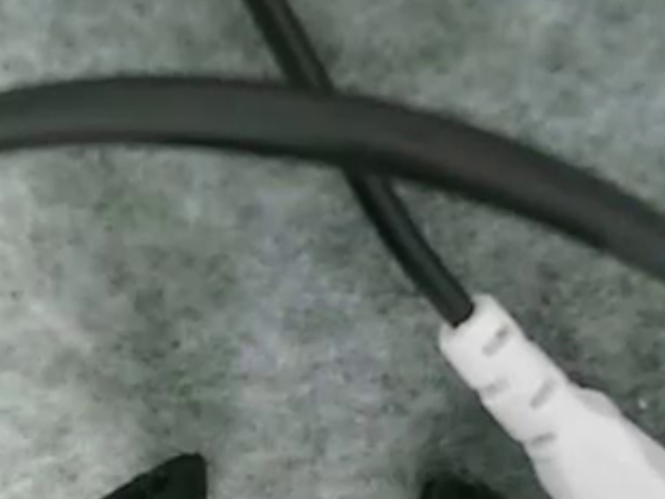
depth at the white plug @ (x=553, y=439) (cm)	10
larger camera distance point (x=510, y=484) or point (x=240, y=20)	point (x=510, y=484)
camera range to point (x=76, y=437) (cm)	12
